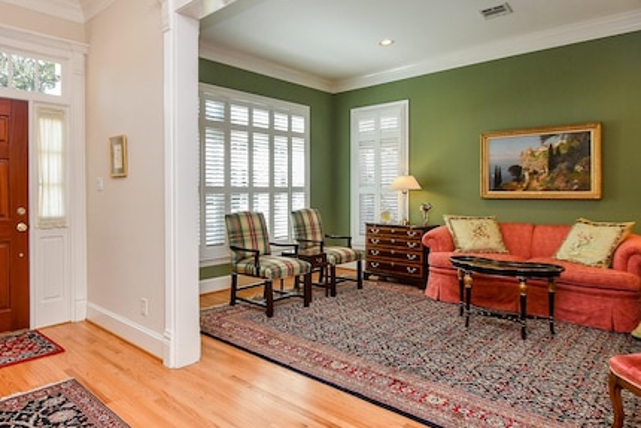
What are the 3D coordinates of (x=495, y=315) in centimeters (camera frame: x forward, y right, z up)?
(435, 158, -92)

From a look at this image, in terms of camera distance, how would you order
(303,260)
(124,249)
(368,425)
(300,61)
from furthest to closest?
(300,61)
(303,260)
(124,249)
(368,425)

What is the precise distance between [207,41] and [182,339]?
358 centimetres

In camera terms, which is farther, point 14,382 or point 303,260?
point 303,260

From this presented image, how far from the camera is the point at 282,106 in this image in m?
6.25

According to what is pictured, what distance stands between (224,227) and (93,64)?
249 centimetres

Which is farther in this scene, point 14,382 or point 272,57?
point 272,57

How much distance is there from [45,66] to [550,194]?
5.54 m

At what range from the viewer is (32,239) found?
362 cm

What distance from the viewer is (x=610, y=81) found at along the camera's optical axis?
501 cm

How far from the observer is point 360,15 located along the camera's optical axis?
445cm

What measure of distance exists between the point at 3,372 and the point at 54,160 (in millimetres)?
1858

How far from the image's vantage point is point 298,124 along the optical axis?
6.59 meters

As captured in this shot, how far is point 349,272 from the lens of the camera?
6918mm

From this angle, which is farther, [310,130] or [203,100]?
[310,130]

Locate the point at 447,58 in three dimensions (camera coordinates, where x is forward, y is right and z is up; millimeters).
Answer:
(5955, 1665, 2089)

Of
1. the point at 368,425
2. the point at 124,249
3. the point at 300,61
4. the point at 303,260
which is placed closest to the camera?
the point at 368,425

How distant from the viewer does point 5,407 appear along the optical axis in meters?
2.39

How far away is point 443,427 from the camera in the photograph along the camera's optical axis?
2501 millimetres

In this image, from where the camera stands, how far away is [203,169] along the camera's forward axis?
5.22 metres

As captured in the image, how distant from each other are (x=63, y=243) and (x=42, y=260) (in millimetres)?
227

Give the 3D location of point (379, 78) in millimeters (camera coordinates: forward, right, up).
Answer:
(6661, 861, 2080)

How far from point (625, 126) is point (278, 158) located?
4.00m
